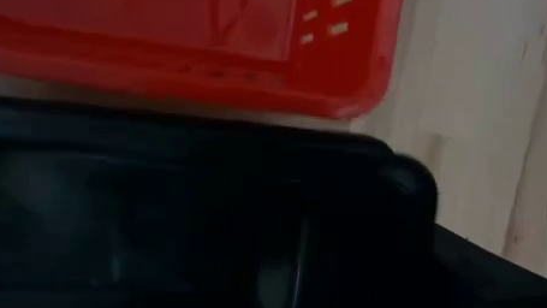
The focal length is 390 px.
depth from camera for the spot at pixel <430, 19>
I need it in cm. Approximately 27.9 centimeters
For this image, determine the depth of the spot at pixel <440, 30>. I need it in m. Approximately 0.281 meters
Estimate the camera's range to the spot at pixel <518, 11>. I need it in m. Approximately 0.283 meters
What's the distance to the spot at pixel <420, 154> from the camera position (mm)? Approximately 296 millimeters
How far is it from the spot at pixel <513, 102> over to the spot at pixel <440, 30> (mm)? Approximately 83 millimeters
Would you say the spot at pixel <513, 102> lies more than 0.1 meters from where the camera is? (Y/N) Y
